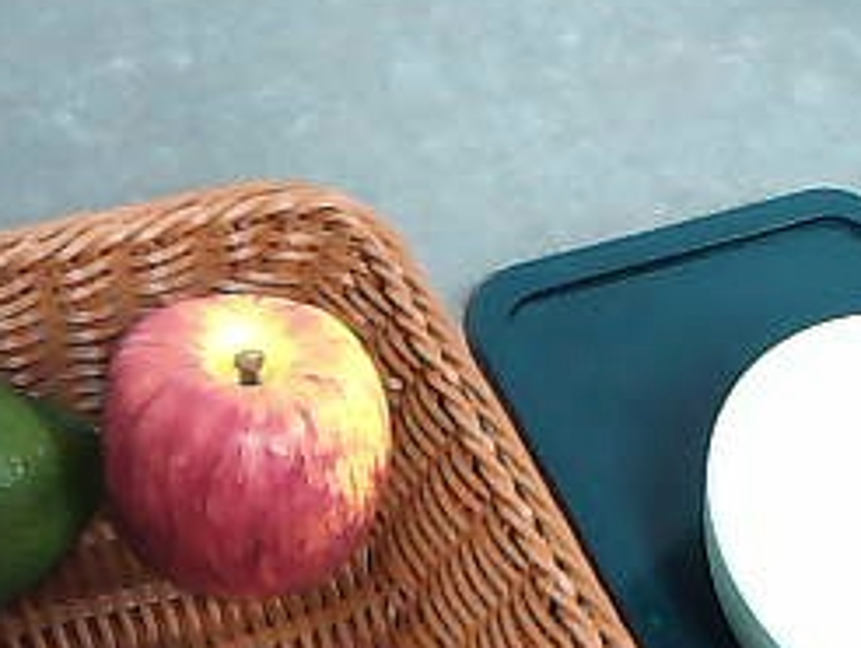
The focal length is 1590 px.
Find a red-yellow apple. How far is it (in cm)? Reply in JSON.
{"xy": [243, 422], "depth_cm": 37.5}
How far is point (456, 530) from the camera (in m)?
0.418
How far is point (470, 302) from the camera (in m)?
0.514
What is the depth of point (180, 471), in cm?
37.5
